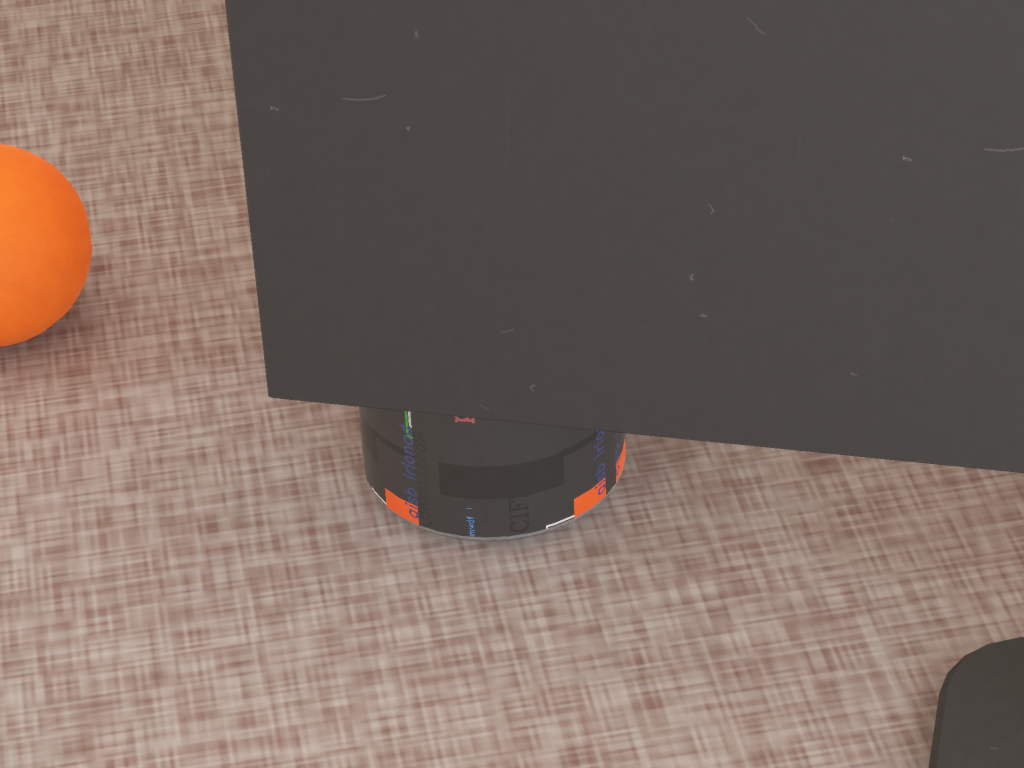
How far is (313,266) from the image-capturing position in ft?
2.008

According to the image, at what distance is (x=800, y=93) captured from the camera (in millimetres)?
562

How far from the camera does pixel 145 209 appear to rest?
0.940 m

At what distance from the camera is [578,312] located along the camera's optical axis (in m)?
0.604

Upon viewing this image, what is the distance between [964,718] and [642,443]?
14.9cm

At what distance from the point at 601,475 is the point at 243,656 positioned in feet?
0.366

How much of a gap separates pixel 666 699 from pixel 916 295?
192mm

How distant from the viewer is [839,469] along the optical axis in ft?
2.680

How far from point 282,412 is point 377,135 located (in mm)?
269

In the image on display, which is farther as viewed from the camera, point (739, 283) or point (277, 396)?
point (277, 396)

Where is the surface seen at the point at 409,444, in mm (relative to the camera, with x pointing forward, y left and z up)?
(780, 28, -16)

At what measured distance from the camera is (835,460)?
2.691ft

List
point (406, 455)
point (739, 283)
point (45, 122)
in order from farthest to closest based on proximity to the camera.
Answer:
point (45, 122) → point (406, 455) → point (739, 283)

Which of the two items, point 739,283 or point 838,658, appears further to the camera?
point 838,658

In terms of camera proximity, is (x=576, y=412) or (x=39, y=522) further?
(x=39, y=522)

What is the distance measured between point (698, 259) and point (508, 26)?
6.3cm

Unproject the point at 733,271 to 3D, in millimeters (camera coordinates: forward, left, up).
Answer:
(590, -45, 23)

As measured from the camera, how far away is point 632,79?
0.568m

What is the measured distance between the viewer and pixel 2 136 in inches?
38.61

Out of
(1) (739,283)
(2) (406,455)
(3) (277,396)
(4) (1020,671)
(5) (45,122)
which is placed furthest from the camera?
(5) (45,122)

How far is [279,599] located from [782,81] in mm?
274

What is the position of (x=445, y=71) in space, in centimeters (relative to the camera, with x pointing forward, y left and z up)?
(57.6, 1.3, 6.2)

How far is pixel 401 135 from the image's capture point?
1.928ft
